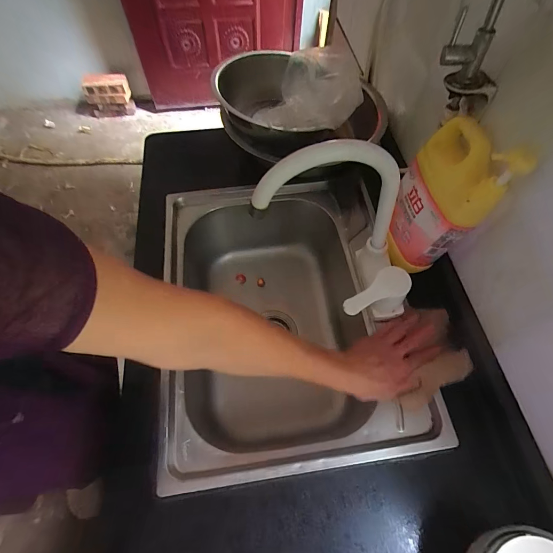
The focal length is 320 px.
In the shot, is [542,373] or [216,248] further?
[216,248]

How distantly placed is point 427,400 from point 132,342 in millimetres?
414

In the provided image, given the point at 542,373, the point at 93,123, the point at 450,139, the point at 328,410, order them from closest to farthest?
the point at 542,373
the point at 450,139
the point at 328,410
the point at 93,123

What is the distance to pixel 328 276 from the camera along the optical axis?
2.608 feet

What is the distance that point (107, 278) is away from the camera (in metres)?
0.240

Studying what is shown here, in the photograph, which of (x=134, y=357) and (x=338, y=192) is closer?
(x=134, y=357)

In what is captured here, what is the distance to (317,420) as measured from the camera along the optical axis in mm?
605

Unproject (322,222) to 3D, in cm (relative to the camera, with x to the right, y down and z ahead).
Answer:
(10.4, -12.1, 71.5)

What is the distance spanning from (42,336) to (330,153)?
0.933ft

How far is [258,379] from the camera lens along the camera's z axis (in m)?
0.639

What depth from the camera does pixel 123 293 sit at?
0.249 metres

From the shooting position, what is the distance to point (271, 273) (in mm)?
785

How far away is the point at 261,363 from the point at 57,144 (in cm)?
183.1

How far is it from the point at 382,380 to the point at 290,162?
0.317m

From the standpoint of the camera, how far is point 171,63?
1.535 m

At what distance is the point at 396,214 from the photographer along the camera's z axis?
0.531 meters

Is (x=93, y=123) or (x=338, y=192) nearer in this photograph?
(x=338, y=192)

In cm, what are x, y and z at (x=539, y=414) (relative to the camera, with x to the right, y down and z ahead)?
(31.7, 16.6, 38.1)

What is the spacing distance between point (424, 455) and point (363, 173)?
0.499 m

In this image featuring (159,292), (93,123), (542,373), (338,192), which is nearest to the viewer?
(159,292)

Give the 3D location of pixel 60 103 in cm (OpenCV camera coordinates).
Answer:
(-113.0, -90.1, 165.0)

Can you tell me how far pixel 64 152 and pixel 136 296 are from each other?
177.6cm

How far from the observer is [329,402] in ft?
2.011
